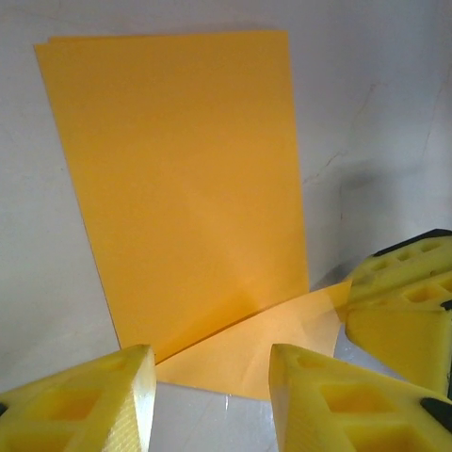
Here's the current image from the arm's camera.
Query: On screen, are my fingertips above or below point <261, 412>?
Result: above
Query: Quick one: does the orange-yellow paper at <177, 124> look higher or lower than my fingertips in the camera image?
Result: higher
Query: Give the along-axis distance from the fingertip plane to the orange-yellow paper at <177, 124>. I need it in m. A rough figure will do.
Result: 0.06 m
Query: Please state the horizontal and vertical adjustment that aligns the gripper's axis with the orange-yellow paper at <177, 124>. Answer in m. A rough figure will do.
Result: 0.01 m left and 0.05 m up
